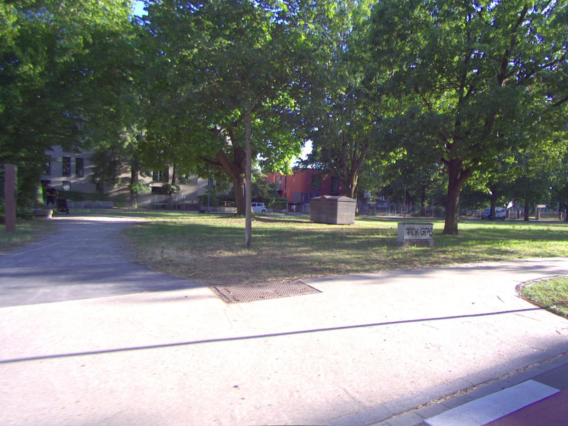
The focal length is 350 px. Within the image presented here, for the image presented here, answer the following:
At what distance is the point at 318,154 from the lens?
34550 millimetres

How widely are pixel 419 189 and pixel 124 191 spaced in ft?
165

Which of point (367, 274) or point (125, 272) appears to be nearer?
point (125, 272)

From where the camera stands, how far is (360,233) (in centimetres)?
1352

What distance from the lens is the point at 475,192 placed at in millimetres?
52444

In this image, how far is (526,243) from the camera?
13380 mm

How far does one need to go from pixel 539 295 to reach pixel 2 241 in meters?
11.0

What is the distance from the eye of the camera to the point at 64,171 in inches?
1725

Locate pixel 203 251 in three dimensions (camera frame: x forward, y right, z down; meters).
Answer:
(7.83, -1.78, 0.83)

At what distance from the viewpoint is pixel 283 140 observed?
2289 centimetres

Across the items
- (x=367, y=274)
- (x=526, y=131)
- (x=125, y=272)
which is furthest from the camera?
(x=526, y=131)

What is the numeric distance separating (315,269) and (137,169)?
46279 mm

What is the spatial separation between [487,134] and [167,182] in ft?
133

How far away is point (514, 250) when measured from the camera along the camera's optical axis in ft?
36.4

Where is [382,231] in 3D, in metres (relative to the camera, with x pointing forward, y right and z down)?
(14.81, 4.22, 0.77)

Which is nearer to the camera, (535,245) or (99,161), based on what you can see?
(535,245)

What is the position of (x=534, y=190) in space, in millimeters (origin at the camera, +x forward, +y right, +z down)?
(50304, 36848, -3249)

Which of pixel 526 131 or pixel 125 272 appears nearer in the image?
pixel 125 272

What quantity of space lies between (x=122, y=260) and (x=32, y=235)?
4013mm

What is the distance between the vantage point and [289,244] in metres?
9.60

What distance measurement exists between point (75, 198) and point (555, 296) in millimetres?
43571

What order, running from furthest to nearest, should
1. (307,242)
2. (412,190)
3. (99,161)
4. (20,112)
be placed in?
(412,190), (99,161), (20,112), (307,242)

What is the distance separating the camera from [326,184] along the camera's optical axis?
71622mm
